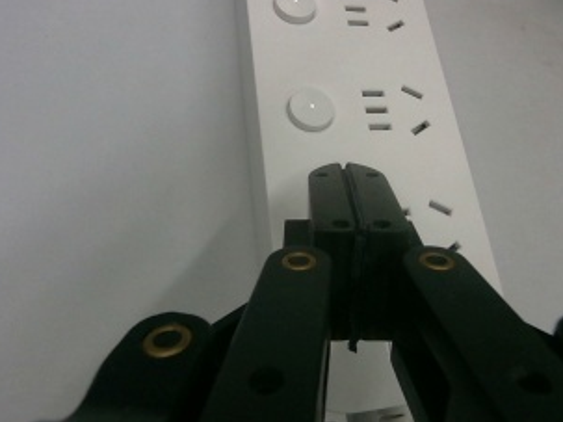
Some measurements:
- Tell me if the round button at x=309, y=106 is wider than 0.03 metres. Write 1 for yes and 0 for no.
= 0
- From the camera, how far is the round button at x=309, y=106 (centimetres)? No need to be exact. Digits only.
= 13
